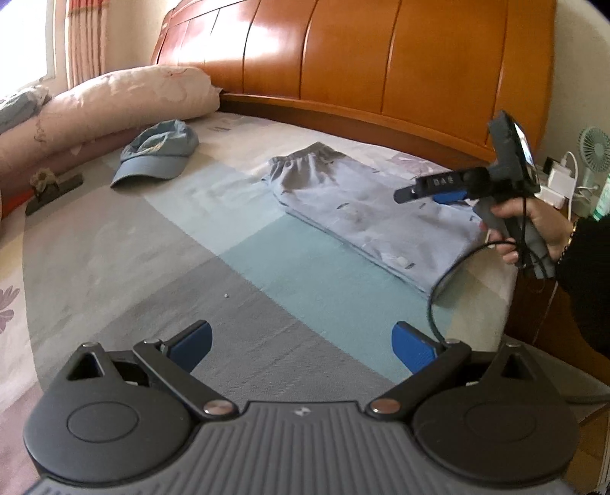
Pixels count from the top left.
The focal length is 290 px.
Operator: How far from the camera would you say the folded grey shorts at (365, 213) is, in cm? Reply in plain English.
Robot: Its depth is about 34.9 cm.
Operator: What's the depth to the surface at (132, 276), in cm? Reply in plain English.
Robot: I'd estimate 27.3 cm.
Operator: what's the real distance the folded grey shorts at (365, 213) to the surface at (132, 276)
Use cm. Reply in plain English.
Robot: My estimate is 28.7 cm.
